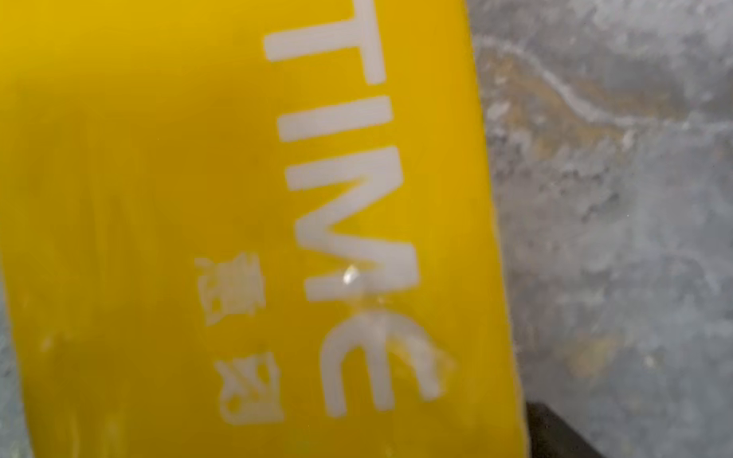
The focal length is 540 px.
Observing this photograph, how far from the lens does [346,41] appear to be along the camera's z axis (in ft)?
0.230

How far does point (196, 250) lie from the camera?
2.72 inches

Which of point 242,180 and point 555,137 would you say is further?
point 555,137

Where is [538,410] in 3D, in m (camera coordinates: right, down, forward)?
(0.027, 0.028, 0.106)

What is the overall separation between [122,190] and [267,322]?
2.6cm

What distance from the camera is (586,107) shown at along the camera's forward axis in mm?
104

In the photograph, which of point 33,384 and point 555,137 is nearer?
point 33,384

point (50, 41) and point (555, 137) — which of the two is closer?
point (50, 41)

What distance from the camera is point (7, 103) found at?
0.067 meters

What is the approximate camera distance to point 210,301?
70 mm

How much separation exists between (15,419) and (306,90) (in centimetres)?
8.9

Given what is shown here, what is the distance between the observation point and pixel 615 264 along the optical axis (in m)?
0.110

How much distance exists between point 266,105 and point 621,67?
0.068 meters

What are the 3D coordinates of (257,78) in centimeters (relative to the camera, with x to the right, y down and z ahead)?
(-1.5, -1.9, 6.8)

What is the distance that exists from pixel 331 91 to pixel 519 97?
0.045 m

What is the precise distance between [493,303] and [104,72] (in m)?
0.062

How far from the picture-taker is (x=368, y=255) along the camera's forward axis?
7.4 centimetres

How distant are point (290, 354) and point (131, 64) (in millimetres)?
42

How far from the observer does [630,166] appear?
0.107 m

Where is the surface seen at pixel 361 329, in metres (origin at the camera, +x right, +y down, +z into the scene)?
(-0.002, 0.012, 0.074)

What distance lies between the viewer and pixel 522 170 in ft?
0.344
